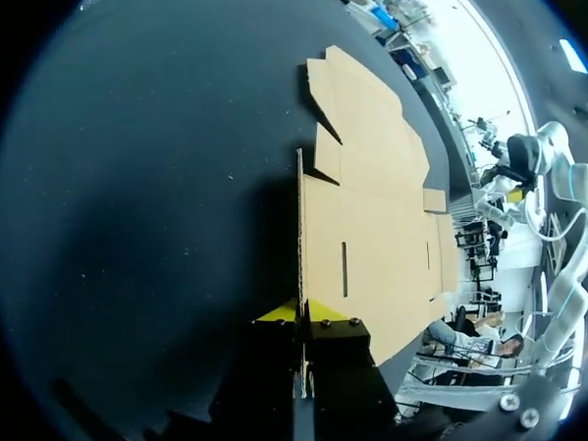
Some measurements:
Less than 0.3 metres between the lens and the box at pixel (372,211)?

yes

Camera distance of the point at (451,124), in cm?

93.9 centimetres

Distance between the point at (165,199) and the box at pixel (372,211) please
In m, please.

0.170 metres

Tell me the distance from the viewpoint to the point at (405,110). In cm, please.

34.7 centimetres

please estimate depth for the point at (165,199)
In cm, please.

9.7 centimetres

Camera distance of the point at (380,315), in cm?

16.9 centimetres

